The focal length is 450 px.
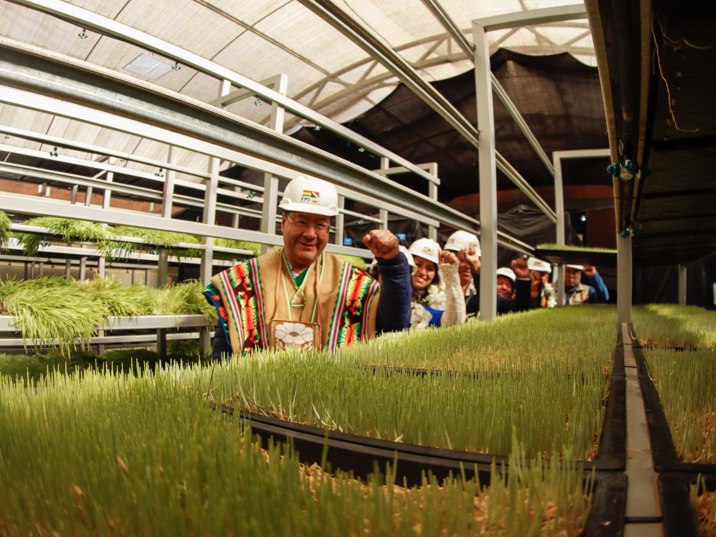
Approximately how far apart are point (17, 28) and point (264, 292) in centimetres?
286

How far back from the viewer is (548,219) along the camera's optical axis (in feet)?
20.5

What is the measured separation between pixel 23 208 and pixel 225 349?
2.05ft

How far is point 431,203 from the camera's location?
4.83 feet

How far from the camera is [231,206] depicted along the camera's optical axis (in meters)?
3.38

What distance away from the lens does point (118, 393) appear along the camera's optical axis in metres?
0.51

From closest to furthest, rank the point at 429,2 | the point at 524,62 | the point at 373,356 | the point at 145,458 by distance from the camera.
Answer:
1. the point at 145,458
2. the point at 373,356
3. the point at 429,2
4. the point at 524,62

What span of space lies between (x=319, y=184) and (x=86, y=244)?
1595 mm

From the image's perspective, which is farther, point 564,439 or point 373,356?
point 373,356

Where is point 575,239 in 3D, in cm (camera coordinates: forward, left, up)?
(639, -312, 41)

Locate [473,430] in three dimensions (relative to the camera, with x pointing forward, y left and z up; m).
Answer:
(0.39, -0.10, -0.14)

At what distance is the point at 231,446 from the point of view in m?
0.34

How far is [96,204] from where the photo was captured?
4433 mm

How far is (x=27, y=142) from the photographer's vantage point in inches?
173

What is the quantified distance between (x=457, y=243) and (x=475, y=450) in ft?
8.64

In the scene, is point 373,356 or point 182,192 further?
point 182,192

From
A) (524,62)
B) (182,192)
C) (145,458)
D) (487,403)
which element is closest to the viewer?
(145,458)

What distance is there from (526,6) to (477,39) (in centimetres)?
300

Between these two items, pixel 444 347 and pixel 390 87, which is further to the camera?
pixel 390 87

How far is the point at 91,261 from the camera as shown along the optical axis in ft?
9.36

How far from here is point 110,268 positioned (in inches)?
139

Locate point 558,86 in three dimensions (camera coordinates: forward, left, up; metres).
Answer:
(4.91, -2.21, 2.01)

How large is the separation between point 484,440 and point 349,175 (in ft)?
2.67
